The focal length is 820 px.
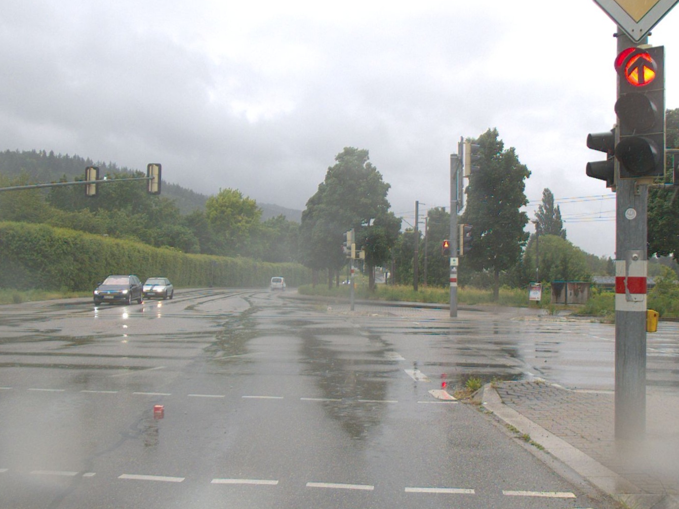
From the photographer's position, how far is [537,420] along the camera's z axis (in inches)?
339

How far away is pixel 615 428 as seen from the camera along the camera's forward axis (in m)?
7.90

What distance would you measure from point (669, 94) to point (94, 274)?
169 feet

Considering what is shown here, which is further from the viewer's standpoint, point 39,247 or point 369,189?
point 369,189

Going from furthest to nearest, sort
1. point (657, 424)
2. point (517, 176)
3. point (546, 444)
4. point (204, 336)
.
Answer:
1. point (517, 176)
2. point (204, 336)
3. point (657, 424)
4. point (546, 444)

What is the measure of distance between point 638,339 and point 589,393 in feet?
35.9

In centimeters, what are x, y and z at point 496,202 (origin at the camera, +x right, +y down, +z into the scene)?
(866, -276, 4567)

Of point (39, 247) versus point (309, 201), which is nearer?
point (39, 247)

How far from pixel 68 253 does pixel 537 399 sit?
46.3 meters

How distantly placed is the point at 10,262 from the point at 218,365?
125 ft

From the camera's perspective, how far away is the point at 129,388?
1026 cm

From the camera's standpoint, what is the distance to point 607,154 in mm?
7868

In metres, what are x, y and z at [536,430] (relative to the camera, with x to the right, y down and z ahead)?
(1.90, 1.63, 7.99)

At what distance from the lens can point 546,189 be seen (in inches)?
318

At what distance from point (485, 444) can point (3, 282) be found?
44.8 metres

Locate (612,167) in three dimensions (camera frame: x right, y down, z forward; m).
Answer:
(2.63, -0.80, 8.02)

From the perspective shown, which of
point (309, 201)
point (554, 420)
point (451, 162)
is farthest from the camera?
point (309, 201)

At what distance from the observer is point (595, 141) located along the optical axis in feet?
26.7

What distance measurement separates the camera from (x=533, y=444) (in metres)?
7.44

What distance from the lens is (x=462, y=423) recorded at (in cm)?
848

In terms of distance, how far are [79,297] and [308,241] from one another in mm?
21431

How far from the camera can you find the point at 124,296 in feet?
135

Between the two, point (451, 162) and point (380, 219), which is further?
point (380, 219)
